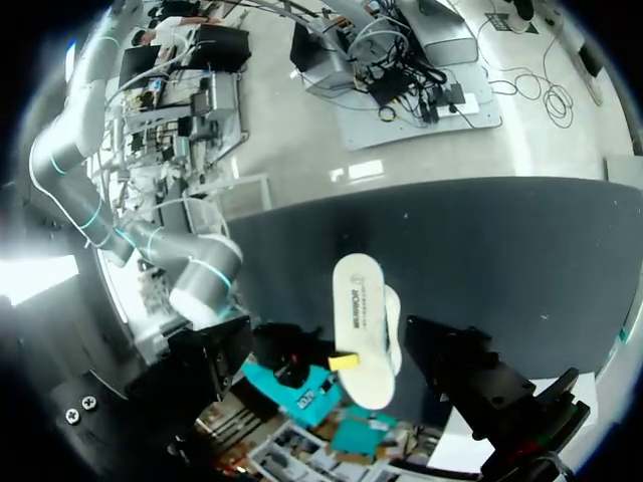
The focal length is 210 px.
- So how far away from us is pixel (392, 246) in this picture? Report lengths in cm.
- 33.8 centimetres
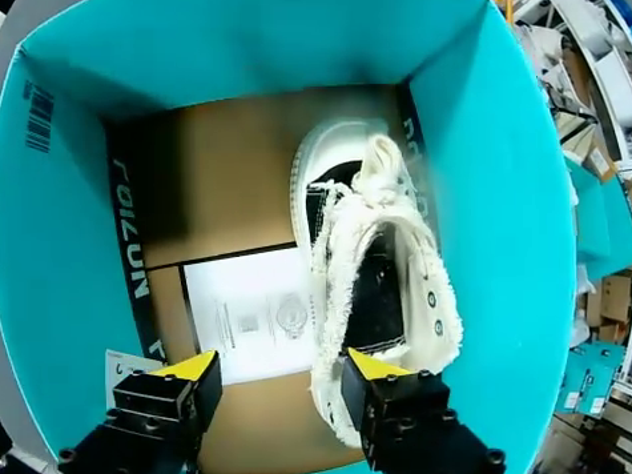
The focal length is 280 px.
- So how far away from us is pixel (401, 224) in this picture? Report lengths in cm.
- 15.5 centimetres
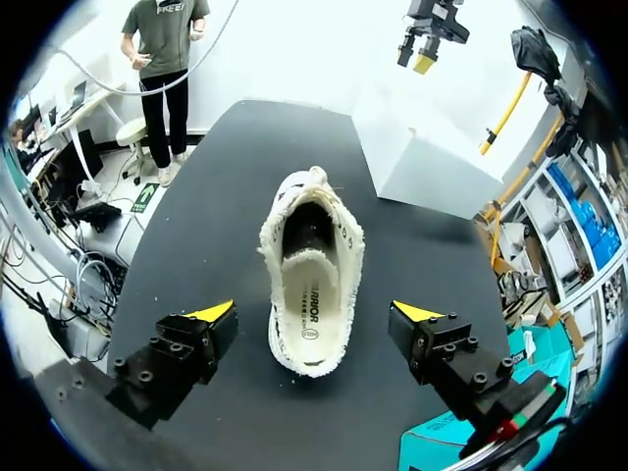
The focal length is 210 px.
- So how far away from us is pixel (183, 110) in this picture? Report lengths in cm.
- 104.2 centimetres
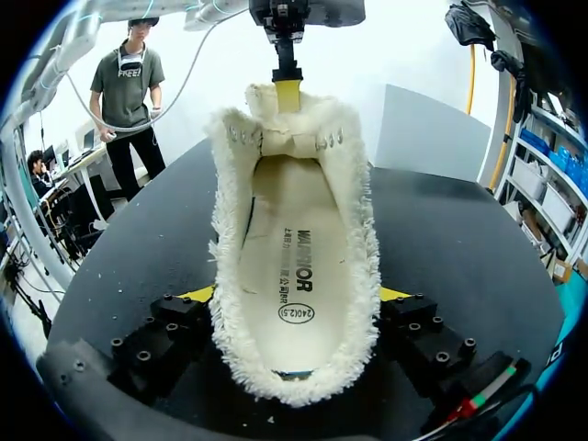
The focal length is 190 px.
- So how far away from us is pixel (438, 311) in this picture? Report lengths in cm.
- 9.9 centimetres
